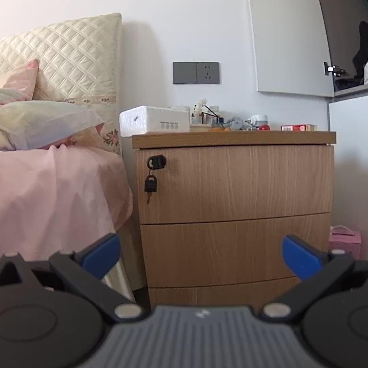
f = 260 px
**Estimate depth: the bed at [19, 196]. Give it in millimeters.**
approx. 213 mm

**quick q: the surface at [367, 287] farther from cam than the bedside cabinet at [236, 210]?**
no

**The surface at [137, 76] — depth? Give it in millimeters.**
approx. 862 mm

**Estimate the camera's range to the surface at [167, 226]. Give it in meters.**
approx. 0.485 m

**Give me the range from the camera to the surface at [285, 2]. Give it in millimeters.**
approx. 809 mm

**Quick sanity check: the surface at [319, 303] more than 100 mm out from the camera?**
no

